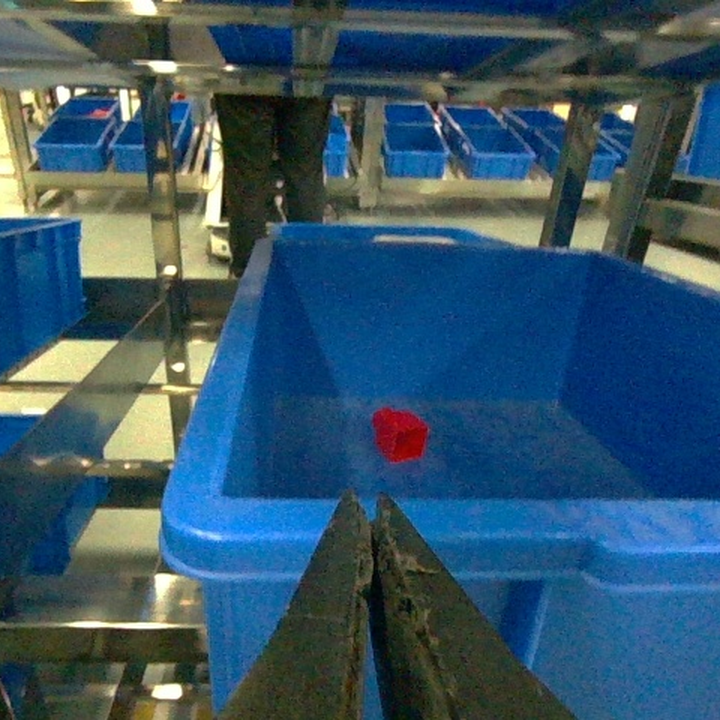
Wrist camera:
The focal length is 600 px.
Q: What distance is the red block at (399,432) from the robot's fingertips?
(A) 42.4cm
(B) 70.1cm
(C) 115.9cm
(D) 191.6cm
A: (A)
